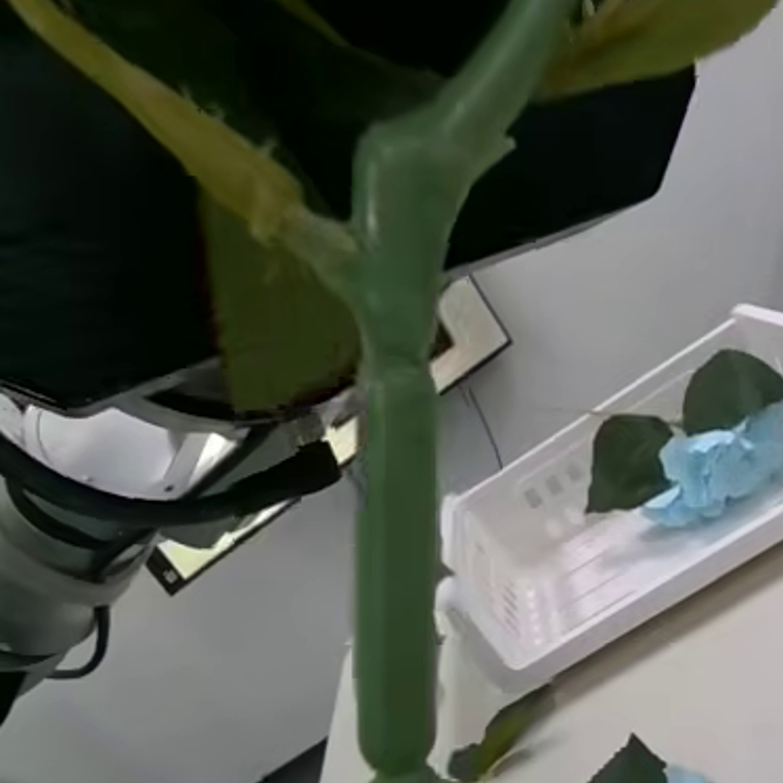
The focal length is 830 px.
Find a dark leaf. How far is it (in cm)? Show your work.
Location: (731, 388)
Opposite edges: (683, 412), (768, 366)
Apparent size = sqrt((768 - 683)^2 + (412 - 366)^2) = 97 px
Actual size ≈ 8.0 cm
Depth = focal length * actual size / apparent size = 830 * 8.0 / 97 = 68.5 cm
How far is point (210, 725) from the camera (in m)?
2.684
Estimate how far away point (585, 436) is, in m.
0.843
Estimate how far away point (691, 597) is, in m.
0.657
